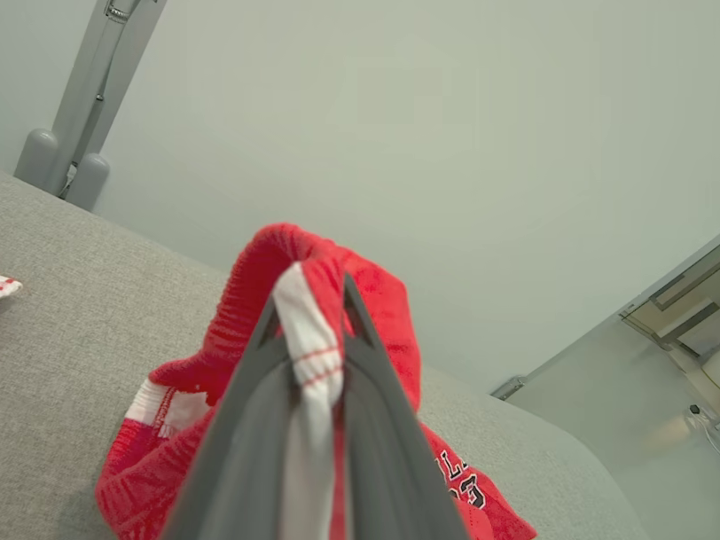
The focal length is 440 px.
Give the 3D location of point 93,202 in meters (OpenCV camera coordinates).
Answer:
(-0.386, -0.098, 0.584)

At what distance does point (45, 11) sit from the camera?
42.4 centimetres

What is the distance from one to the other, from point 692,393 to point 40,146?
4509 mm

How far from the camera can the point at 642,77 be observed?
0.617 m

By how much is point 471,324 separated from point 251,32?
0.632 m

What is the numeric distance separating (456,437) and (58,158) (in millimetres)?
581

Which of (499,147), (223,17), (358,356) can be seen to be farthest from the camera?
(499,147)

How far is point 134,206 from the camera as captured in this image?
1.974 ft

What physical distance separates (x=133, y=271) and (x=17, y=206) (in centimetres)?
9.0

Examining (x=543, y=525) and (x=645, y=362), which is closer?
(x=543, y=525)

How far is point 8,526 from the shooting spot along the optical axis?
0.476ft

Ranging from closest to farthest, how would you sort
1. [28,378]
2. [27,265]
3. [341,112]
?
[28,378] < [27,265] < [341,112]

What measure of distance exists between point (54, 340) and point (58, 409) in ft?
0.134

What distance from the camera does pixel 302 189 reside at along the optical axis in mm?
632

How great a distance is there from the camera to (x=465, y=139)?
630 mm

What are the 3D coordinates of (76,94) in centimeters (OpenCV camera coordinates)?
(-34.6, -21.7, 48.4)

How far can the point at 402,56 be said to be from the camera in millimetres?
544

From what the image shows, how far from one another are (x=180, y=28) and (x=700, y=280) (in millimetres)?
4304

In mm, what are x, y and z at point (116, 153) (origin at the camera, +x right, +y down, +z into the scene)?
(-330, -159, 550)

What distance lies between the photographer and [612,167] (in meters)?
0.698

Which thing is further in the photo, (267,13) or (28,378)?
(267,13)

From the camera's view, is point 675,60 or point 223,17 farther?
point 675,60

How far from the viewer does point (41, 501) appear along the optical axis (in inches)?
6.21
